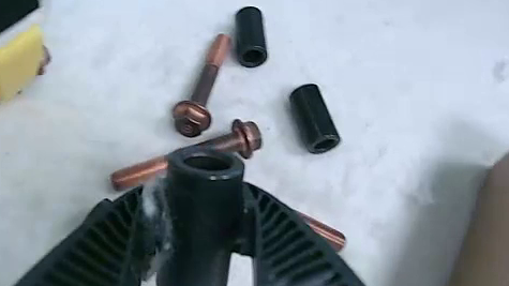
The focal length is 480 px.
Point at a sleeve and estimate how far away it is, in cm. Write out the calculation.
Pixel: (205, 183)
Endpoints: (160, 227), (240, 227)
Apparent span = 240 - 160 = 80 px
True span ≈ 2.1 cm
Depth = focal length × true span / apparent span = 480 × 2.1 / 80 = 12.6 cm
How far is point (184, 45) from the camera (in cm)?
29.2
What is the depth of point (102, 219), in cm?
11.3
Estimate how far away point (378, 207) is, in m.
0.251
